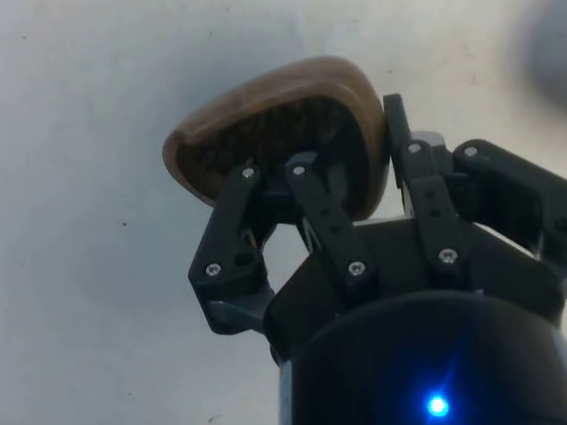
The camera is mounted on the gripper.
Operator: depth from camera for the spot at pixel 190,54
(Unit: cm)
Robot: 35.3 centimetres
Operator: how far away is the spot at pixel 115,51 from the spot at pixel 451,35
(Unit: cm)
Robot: 19.0 centimetres
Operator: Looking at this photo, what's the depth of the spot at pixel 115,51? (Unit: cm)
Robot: 35.6 centimetres
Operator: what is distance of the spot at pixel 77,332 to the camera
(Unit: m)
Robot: 0.497 metres
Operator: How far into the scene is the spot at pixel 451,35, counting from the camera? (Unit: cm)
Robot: 33.3 centimetres
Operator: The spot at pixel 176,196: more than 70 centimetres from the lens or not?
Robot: no
